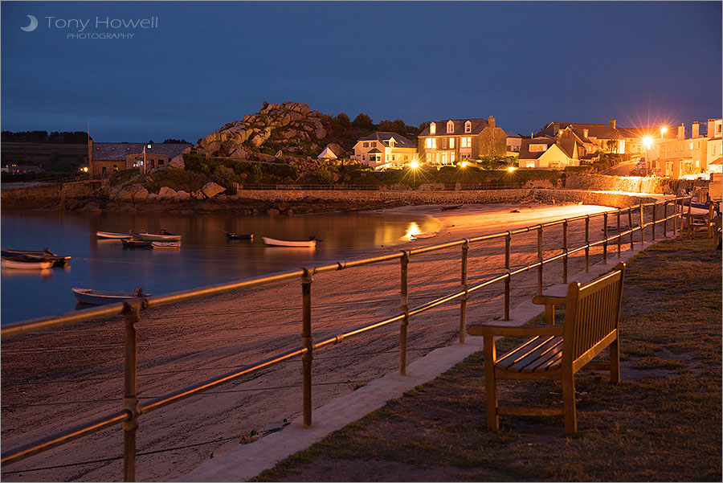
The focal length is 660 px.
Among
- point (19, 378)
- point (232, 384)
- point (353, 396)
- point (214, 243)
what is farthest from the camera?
point (214, 243)

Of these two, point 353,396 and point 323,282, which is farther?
point 323,282

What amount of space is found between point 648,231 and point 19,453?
25207mm

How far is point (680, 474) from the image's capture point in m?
3.80

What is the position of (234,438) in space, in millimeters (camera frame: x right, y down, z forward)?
(-1210, 1870, 6223)

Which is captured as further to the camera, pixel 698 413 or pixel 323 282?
pixel 323 282

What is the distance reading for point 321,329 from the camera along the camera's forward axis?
12.5 metres

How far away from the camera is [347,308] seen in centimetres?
1539

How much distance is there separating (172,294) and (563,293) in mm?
8159

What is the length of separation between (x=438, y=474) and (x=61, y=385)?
9.42 metres

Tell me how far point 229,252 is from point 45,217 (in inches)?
1665

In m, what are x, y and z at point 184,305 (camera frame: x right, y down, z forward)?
(-5.22, 1.89, 19.31)

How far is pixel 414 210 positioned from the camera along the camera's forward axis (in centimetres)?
7631

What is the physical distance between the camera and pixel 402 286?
18.6 ft

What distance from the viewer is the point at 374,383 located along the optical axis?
6078mm

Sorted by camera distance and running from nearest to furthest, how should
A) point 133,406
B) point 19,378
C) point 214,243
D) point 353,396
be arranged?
point 133,406, point 353,396, point 19,378, point 214,243

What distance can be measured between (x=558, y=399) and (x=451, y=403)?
2.91ft

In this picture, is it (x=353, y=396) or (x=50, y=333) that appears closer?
(x=353, y=396)

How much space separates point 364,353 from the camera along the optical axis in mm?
9453

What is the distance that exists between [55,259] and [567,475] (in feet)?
114

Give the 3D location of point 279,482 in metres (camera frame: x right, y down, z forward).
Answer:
(-0.48, 1.41, 3.84)

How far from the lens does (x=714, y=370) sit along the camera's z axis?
19.4ft

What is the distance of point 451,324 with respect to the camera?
10531 mm
